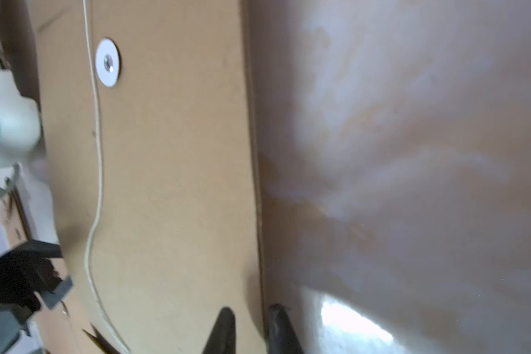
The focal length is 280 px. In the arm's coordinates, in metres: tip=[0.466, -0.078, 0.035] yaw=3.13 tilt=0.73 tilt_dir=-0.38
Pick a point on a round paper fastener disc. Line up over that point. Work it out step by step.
Round paper fastener disc: at (107, 58)
Going straight down, the gripper lands at: (279, 295)
Gap right in the picture ≈ -0.107 m
Gap up in the picture ≈ 0.090 m
Picture right, in the arm's axes = (cos(yaw), sin(yaw)) = (cos(3.13), sin(3.13)) = (-1.000, 0.012)
Picture up, in the arm's axes = (-sin(yaw), cos(yaw)) = (-0.012, -1.000)
Move = gap right × picture right + gap up × picture up = -0.107 × (-1.000, 0.012) + 0.090 × (-0.012, -1.000) = (0.106, -0.091) m
New position = tip + move = (0.466, -0.078) + (0.106, -0.091) = (0.572, -0.169) m
Length of the move = √(0.106² + (-0.091)²) = 0.140 m
Lined up to begin with (within 0.02 m)? 0.140 ≥ 0.02, so no
